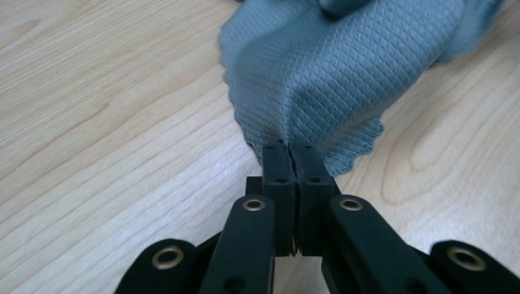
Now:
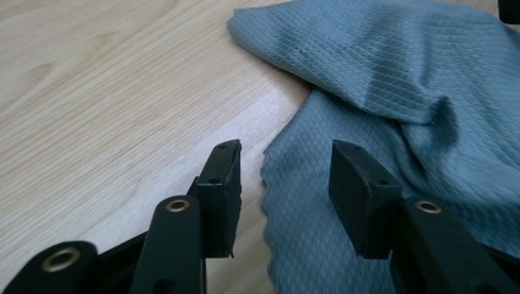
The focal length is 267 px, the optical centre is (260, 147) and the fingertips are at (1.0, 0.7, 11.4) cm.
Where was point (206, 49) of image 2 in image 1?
[174, 3]
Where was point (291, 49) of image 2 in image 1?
out of view
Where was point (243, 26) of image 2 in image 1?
out of view
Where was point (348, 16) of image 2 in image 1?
out of view
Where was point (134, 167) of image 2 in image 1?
[108, 87]
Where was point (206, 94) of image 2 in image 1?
[172, 34]
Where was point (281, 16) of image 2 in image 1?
out of view
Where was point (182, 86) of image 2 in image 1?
[152, 29]
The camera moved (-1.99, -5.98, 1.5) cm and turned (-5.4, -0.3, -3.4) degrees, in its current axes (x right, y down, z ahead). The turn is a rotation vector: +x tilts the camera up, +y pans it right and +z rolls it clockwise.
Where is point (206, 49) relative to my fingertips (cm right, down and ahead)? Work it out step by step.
In image 1: (174, 3)
Lens distortion: small
With the camera's turn undone = (174, 3) rotated by (5.4, 0.3, 3.4) degrees = (180, -36)
Shift in y = -36 − 49 = -85 px
Pixels from centre = -36 − 147 = -183 px
Depth = (focal length × move down − pixels from centre × move ahead) ÷ shift = (267 × (-5.98) − (-183) × 1.5) ÷ (-85) = (-1596.66 − (-274.5)) ÷ (-85) = -1322.16 ÷ (-85) = 15.6 cm
Right of the camera = (x − centre x) × depth ÷ focal length = (206 − 260) × 15.6 ÷ 267 = -3.2 cm
Down from the camera = (y − centre y) × depth ÷ focal length = (49 − 147) × 15.6 ÷ 267 = -5.7 cm
Offset = (right, down, depth) − fingertips = (-3.2, -5.7, 15.6) − (1.0, 0.7, 11.4) = (-4.2, -6.4, 4.2) cm
Between the fingers? no
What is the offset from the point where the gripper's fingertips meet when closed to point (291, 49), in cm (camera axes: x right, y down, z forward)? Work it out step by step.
In image 1: out of view, so can't triangulate
Estimated depth ≈ 13.7 cm
Right of the camera = (x − centre x) × depth ÷ focal length = (291 − 260) × 13.7 ÷ 267 = 1.6 cm
Down from the camera = (y − centre y) × depth ÷ focal length = (49 − 147) × 13.7 ÷ 267 = -5.0 cm
Offset = (right, down, depth) − fingertips = (1.6, -5.0, 13.7) − (1.0, 0.7, 11.4) = (0.6, -5.7, 2.3) cm
Between the fingers? no
